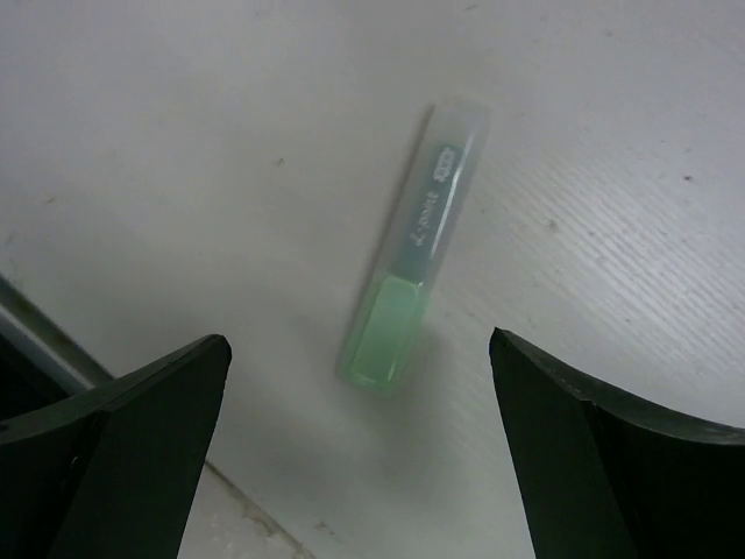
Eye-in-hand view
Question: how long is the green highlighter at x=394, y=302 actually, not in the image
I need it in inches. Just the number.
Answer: 4.7

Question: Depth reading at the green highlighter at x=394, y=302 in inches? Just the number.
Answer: 7.1

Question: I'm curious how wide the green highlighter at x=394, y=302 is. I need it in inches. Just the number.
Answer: 0.9

